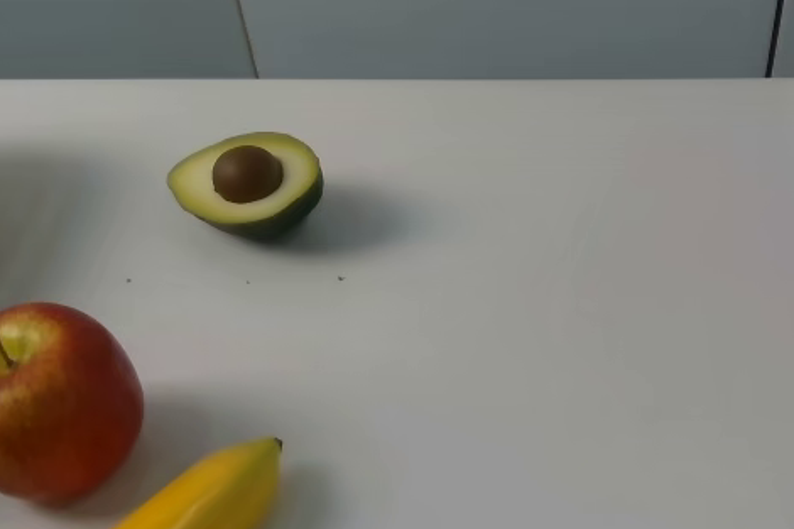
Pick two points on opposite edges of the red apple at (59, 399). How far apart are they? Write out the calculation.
Real size ≈ 8.5 cm
Opposite edges: (59, 305), (59, 504)
Apparent size = 504 - 305 = 199 px
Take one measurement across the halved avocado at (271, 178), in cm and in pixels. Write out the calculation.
Real size ≈ 7.2 cm
Opposite edges: (194, 214), (317, 158)
Apparent size = sqrt((317 - 194)^2 + (214 - 158)^2) = 135 px
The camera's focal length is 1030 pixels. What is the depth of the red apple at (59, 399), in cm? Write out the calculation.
Distance = focal length * real size / apparent size = 1030 * 8.5 / 199 = 44.0 cm
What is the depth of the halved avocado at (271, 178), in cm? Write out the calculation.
Distance = focal length * real size / apparent size = 1030 * 7.2 / 135 = 54.9 cm
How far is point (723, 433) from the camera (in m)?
0.474
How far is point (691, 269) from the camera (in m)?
0.548
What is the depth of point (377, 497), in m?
0.453
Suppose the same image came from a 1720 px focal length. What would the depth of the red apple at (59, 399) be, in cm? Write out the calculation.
Distance = focal length * real size / apparent size = 1720 * 8.5 / 199 = 73.5 cm
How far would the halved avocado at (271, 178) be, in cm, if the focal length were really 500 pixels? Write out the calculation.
Distance = focal length * real size / apparent size = 500 * 7.2 / 135 = 26.7 cm
